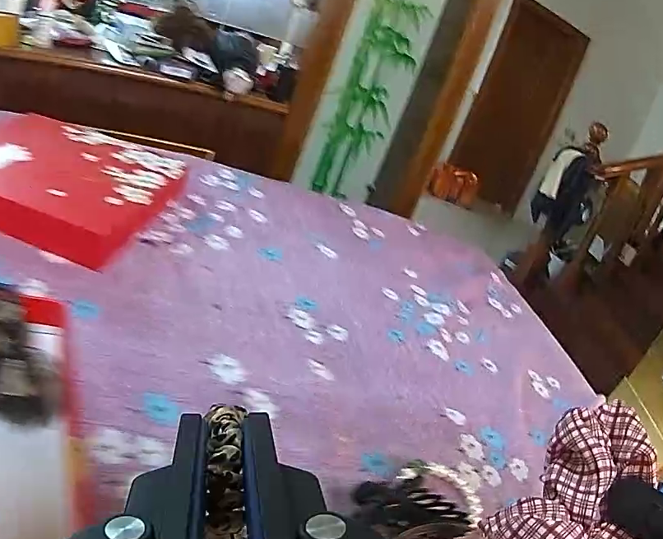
how far between the surface at (113,420) and the surface at (395,9)
Reply in plain English.
=> Approximately 93.0 centimetres.
The surface at (395,9) is how far from the camera? Reply in plain English.
=> The surface at (395,9) sits about 92.0 centimetres away.
how far is it the surface at (490,349) to the surface at (138,538)
Reply in plain English.
=> About 54.4 centimetres, straight-line.
Checking: how far is the surface at (651,158) from the surface at (335,320)? Reply in plain English.
=> Roughly 301.7 centimetres.
If I'm looking through this camera, how far away is the surface at (490,349)? Reply in plain English.
=> Approximately 56.5 centimetres.
If you measured from the camera, would the surface at (19,178) or the surface at (138,538) be closer? Reply in plain English.
=> That would be the surface at (138,538).
